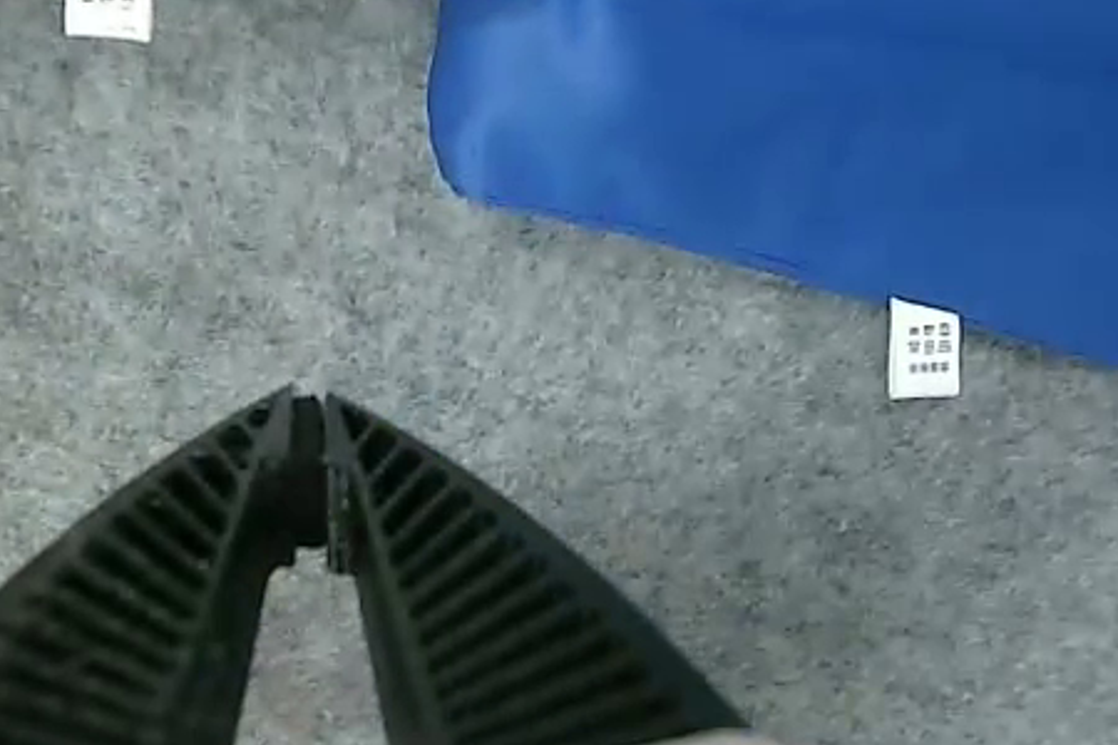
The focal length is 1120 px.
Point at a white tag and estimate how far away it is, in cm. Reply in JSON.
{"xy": [922, 334], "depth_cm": 20.9}
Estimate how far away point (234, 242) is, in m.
0.22
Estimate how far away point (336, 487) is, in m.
0.12
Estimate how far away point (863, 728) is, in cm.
27.1
